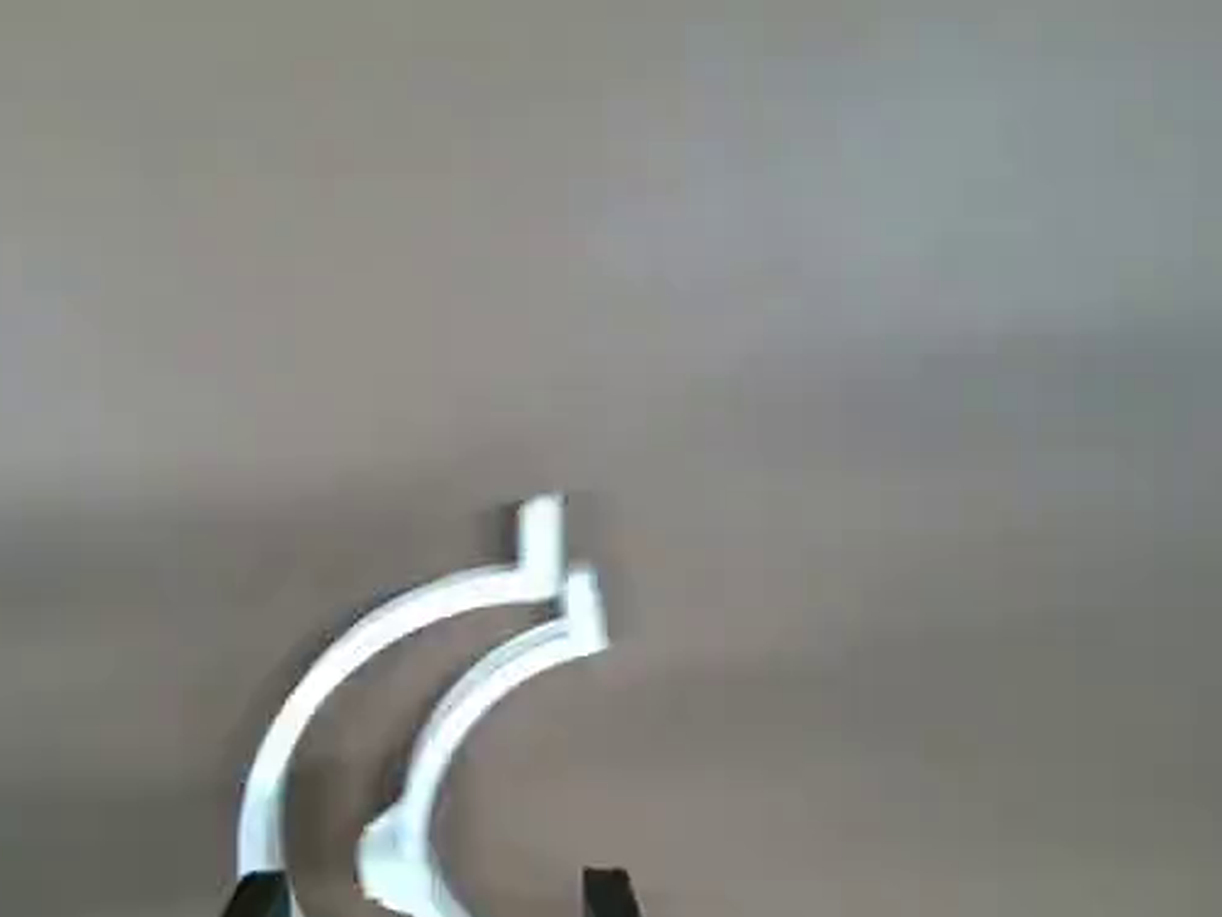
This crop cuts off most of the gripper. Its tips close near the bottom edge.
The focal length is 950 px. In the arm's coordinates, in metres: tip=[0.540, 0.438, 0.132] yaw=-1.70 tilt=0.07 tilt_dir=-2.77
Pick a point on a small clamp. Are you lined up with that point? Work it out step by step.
Small clamp: pixel (469, 693)
Spot straight below the gripper: (451, 698)
Gap right in the picture ≈ 0.005 m
Gap up in the picture ≈ 0.001 m
Picture right, in the arm's axes = (cos(yaw), sin(yaw)) = (cos(-1.70), sin(-1.70)) = (-0.129, -0.992)
Picture up, in the arm's axes = (-sin(yaw), cos(yaw)) = (0.992, -0.129)
Move = gap right * picture right + gap up * picture up = 0.005 * (-0.129, -0.992) + 0.001 * (0.992, -0.129) = (0.000, -0.005) m
Target = tip + move = (0.540, 0.438) + (0.000, -0.005) = (0.540, 0.433) m
Length of the move = sqrt(0.000^2 + (-0.005)^2) = 0.005 m
Lined up (within 0.02 m)? 0.005 < 0.02, so yes
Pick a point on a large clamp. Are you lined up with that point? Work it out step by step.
Large clamp: pixel (281, 737)
Spot straight below the gripper: (451, 698)
Gap right in the picture ≈ -0.047 m
Gap up in the picture ≈ -0.010 m
Picture right, in the arm's axes = (cos(yaw), sin(yaw)) = (cos(-1.70), sin(-1.70)) = (-0.129, -0.992)
Picture up, in the arm's axes = (-sin(yaw), cos(yaw)) = (0.992, -0.129)
Move = gap right * picture right + gap up * picture up = -0.047 * (-0.129, -0.992) + (-0.010) * (0.992, -0.129) = (-0.004, 0.048) m
Target = tip + move = (0.540, 0.438) + (-0.004, 0.048) = (0.536, 0.486) m
Length of the move = sqrt((-0.004)^2 + 0.048^2) = 0.048 m
Lined up (within 0.02 m)? 0.048 >= 0.02, so no
